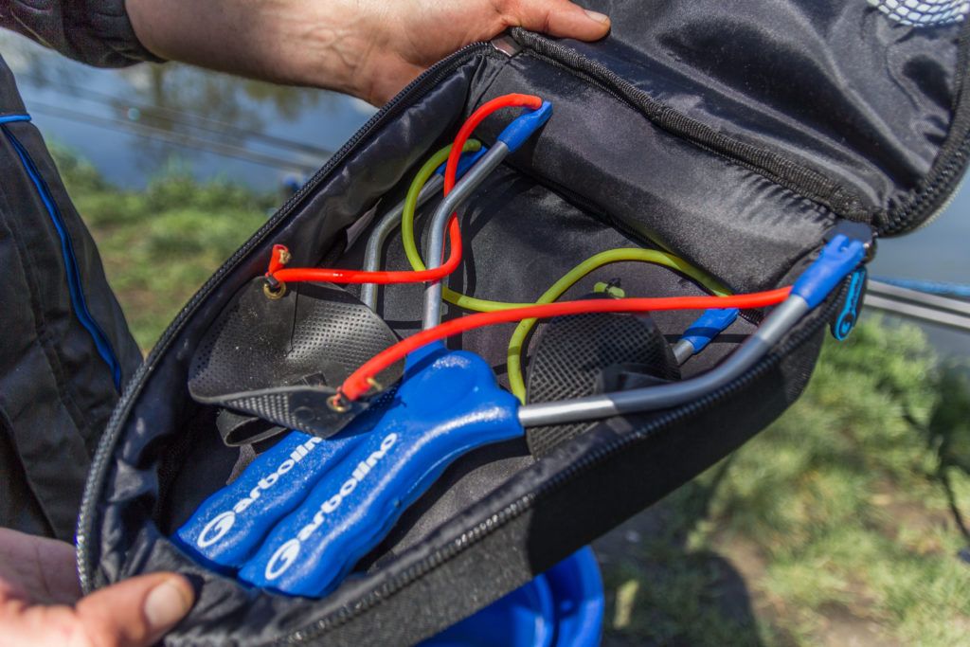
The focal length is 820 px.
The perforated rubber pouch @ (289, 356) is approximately 3.6 in in width.
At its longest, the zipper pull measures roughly 1.2 in.
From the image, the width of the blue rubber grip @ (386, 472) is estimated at 1.2 in.
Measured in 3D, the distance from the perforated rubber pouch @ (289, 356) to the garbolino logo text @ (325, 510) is 3.0 in.
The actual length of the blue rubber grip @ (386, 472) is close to 4.9 in.
